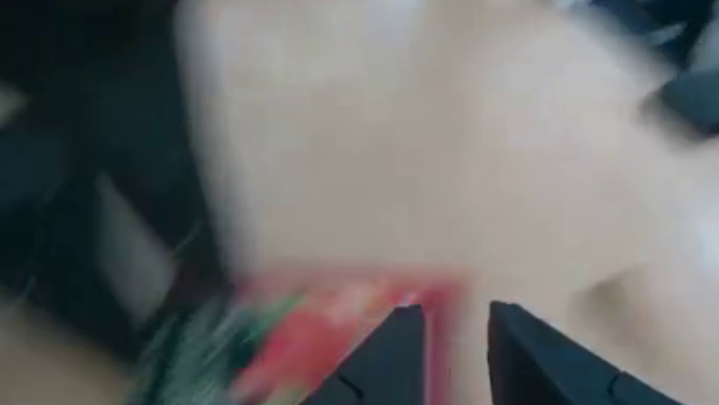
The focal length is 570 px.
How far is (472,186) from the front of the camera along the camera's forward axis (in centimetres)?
17.1

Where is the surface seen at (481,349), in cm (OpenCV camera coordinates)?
(2.9, 3.5, 13.3)

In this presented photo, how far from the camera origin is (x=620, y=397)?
0.065 metres

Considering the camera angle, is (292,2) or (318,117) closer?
(318,117)

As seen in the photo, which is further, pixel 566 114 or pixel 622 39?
pixel 622 39

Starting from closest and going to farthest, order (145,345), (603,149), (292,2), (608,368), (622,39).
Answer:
(608,368)
(145,345)
(603,149)
(622,39)
(292,2)

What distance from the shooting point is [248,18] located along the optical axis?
0.818 ft

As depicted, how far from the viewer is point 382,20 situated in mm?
245

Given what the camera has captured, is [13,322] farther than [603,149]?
No

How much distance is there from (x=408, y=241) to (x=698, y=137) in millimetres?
107

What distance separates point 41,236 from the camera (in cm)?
14.1

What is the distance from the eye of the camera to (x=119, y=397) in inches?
5.23

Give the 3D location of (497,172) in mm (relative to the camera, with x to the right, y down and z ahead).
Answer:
(43, -9, 175)

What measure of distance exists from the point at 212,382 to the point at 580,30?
7.73 inches

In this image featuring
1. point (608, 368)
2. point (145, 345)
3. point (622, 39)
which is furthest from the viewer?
point (622, 39)

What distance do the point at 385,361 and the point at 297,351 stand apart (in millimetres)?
62

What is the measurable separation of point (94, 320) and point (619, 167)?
0.504 ft

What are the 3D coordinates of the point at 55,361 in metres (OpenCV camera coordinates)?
(-0.072, 0.038, 0.140)

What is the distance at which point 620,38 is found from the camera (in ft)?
0.745

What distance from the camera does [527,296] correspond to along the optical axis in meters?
0.141

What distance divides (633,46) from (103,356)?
0.214 m

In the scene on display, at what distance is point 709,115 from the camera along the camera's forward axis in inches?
7.46

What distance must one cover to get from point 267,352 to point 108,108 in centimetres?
6.5
